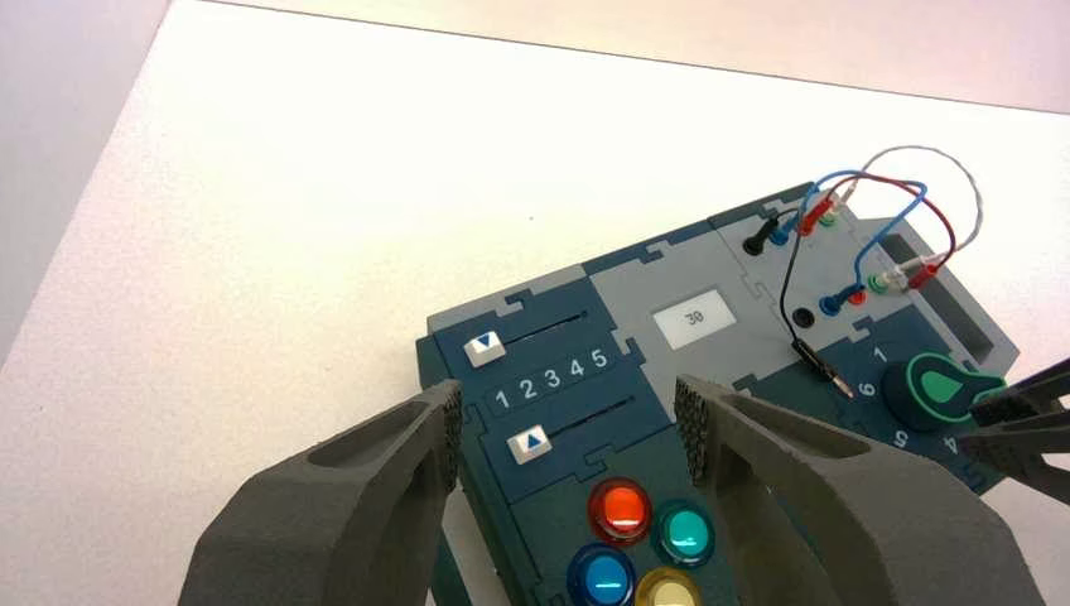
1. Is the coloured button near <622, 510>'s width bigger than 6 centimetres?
nope
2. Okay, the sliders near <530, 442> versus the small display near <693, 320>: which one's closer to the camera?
sliders
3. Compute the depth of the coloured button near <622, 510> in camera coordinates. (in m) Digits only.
0.261
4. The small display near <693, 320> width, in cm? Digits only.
2.5
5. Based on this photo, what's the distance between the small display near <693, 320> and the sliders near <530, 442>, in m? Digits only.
0.127
